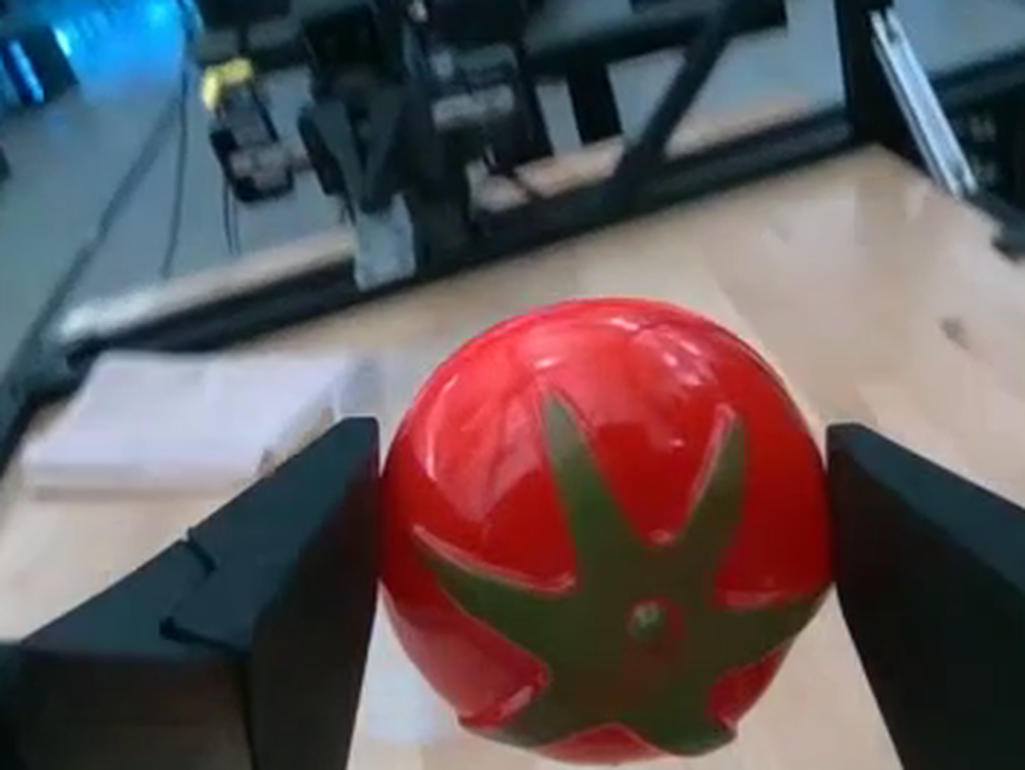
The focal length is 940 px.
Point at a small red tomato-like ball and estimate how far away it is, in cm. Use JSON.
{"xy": [603, 473], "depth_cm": 9.3}
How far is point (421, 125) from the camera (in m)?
0.538
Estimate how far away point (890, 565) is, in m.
0.088
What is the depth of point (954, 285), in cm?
58.6
